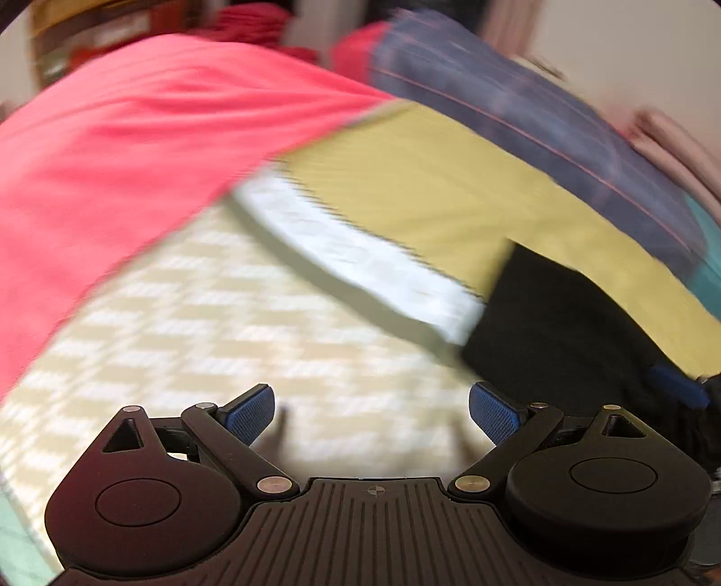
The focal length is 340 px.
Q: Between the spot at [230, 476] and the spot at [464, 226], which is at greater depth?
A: Of the spot at [230, 476] and the spot at [464, 226], the one with the larger depth is the spot at [464, 226].
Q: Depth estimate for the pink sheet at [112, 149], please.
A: The camera is separated from the pink sheet at [112, 149] by 21.7 cm.
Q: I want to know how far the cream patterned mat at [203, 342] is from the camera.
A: Measured from the camera, the cream patterned mat at [203, 342] is 18.9 cm away.
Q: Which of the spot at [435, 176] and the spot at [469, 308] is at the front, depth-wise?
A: Comparing the spot at [435, 176] and the spot at [469, 308], the smaller distance from the camera belongs to the spot at [469, 308].
